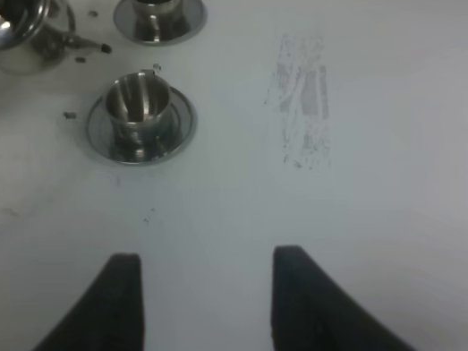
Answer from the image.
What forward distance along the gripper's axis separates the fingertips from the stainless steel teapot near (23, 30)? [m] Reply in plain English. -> The axial distance from the jaws to the stainless steel teapot near (23, 30) is 0.249 meters.
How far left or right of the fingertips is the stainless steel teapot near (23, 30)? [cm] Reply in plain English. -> For the fingers to line up with the stainless steel teapot near (23, 30), the hand should shift 10.4 centimeters left.
